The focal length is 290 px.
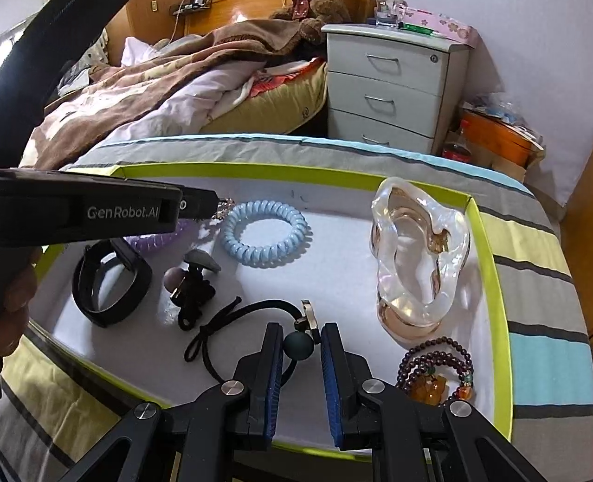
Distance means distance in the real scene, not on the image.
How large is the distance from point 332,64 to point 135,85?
778 mm

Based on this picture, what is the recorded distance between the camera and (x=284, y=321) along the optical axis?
5.57 inches

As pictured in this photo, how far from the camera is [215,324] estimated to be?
13.8 centimetres

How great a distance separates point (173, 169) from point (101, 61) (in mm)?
2722

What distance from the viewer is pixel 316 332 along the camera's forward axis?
0.390ft

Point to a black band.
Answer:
[109, 286]

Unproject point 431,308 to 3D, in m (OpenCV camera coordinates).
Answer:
(0.057, 0.028, 0.108)

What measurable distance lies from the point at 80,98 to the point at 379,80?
1.529m

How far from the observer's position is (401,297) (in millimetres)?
110

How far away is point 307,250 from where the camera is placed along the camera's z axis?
0.565 feet

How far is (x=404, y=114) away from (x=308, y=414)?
873 mm

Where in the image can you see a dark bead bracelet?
[438,369]

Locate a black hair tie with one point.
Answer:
[246, 321]

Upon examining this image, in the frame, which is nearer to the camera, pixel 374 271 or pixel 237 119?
pixel 374 271

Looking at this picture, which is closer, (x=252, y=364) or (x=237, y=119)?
(x=252, y=364)

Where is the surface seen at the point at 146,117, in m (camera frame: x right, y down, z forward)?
(-0.327, -0.278, 0.524)

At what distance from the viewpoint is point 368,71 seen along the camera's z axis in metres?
0.746

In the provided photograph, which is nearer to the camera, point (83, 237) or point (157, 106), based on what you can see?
point (83, 237)

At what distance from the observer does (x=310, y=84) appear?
0.848m

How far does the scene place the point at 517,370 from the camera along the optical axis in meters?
0.109
